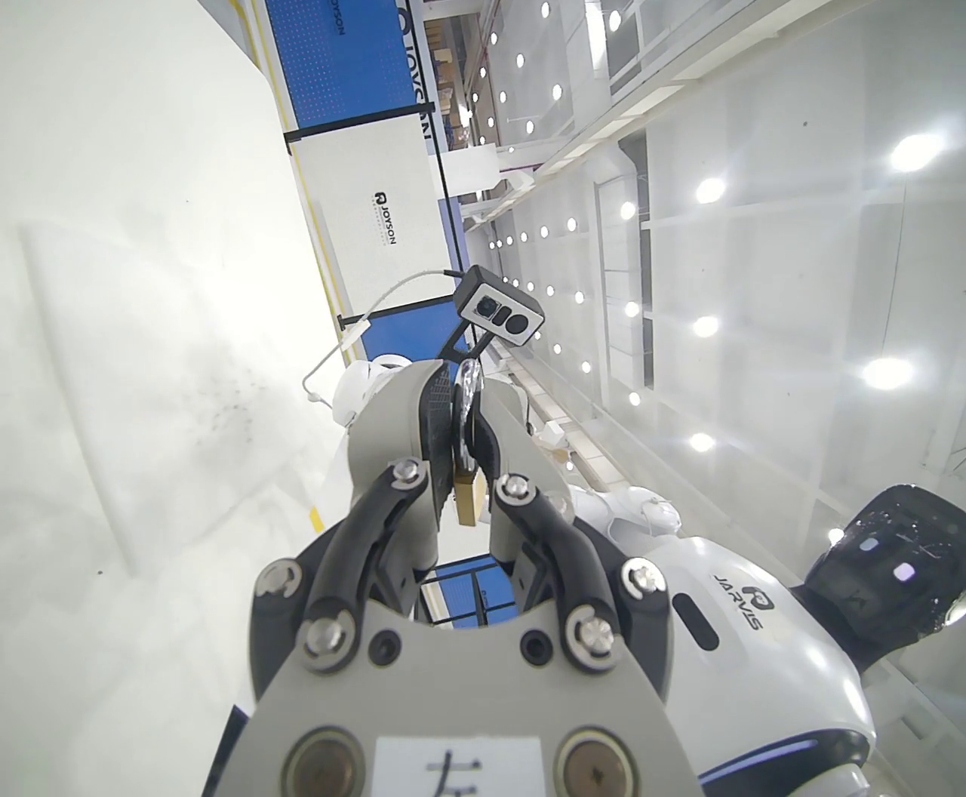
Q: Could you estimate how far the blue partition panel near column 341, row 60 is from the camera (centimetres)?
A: 241.6
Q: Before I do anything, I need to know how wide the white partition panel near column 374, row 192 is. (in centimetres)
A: 89.6
